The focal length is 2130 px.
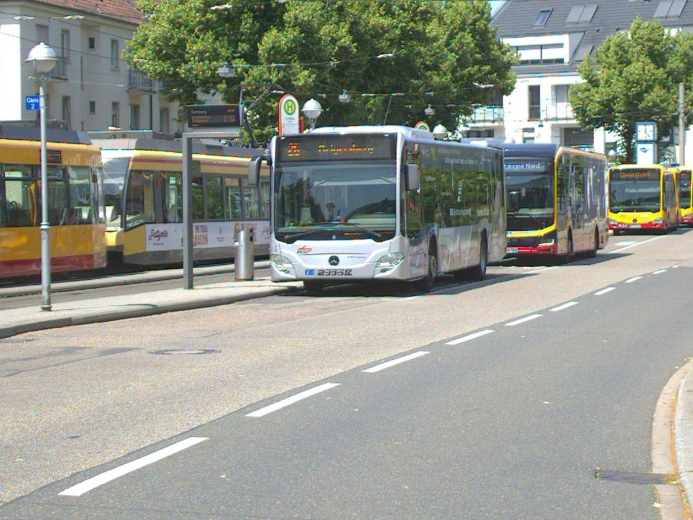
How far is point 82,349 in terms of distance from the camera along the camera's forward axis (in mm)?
23368

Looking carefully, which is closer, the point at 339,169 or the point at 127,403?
the point at 127,403

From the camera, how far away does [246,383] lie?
1893 centimetres

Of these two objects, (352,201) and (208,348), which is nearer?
(208,348)

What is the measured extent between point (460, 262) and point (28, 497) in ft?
98.0

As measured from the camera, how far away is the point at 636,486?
41.6ft

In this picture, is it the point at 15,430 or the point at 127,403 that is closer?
the point at 15,430

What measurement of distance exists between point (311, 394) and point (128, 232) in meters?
32.8

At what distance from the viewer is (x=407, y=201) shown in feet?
128

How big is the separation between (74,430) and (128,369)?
559 cm

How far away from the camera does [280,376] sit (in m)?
19.6

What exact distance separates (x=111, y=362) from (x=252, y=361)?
4.59ft

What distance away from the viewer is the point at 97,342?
80.6 ft

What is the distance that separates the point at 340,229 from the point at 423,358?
15773mm

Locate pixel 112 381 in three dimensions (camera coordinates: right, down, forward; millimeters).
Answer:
(-2073, 1073, 18904)

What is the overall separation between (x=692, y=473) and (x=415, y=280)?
2483 cm

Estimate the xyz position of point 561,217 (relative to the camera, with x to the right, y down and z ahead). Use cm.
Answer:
(574, -113, 5654)

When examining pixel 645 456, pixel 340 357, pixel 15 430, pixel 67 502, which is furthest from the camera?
pixel 340 357

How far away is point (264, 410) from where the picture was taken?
16.3 metres

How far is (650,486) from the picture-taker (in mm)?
12671

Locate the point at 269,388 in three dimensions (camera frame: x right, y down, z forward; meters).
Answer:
(-0.67, 1.10, 18.39)

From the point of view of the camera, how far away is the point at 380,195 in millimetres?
38744

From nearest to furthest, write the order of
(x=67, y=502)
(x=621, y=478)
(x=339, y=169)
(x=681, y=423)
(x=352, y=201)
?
(x=67, y=502) → (x=621, y=478) → (x=681, y=423) → (x=339, y=169) → (x=352, y=201)
